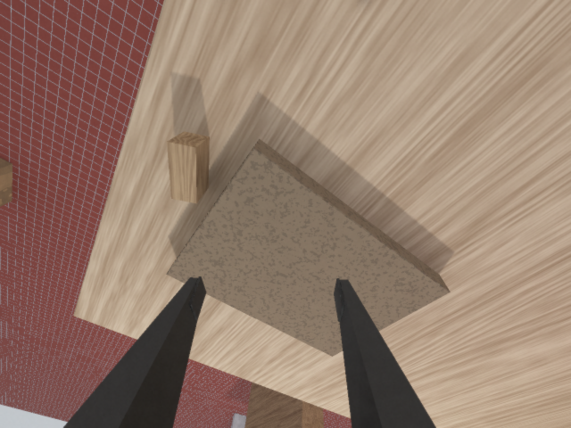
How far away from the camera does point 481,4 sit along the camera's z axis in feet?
0.43

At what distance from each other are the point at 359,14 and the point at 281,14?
4.5 centimetres

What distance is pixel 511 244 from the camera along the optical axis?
0.22 m

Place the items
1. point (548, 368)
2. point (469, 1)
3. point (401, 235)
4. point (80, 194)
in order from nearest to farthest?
point (469, 1), point (401, 235), point (548, 368), point (80, 194)

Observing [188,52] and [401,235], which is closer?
[188,52]

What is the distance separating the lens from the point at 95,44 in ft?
2.63

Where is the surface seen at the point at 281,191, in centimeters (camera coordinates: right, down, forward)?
(-0.3, -1.7, 17.7)

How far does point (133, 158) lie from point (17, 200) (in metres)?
1.53

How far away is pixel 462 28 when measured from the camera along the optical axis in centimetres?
13.9

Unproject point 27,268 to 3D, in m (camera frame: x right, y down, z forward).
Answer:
(-1.553, 0.330, 1.445)

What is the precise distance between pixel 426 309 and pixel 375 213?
151mm

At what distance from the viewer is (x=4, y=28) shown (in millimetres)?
794

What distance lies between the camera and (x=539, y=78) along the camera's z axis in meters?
0.15

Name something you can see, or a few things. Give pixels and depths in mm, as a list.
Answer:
- block (188, 166): 166 mm
- box (300, 255): 209 mm

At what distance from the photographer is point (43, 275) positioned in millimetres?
1467

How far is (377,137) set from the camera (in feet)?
0.57

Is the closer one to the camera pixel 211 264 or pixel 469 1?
pixel 469 1

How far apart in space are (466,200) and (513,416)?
0.47 meters
